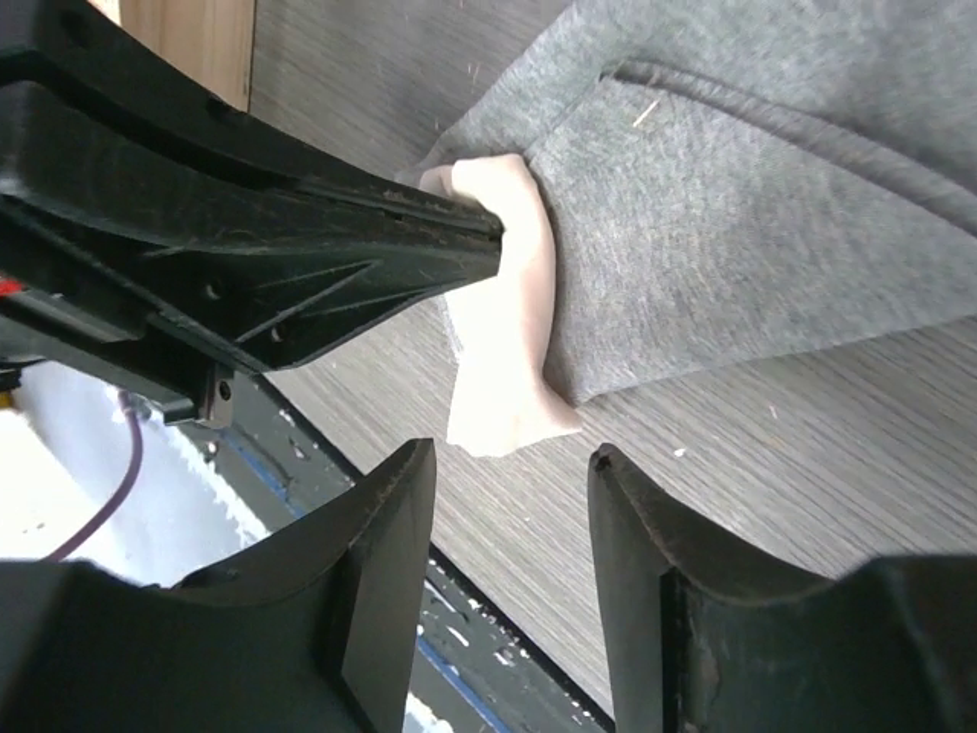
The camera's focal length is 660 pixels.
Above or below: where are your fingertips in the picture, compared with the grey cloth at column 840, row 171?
below

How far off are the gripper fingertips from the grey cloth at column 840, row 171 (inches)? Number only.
3.6

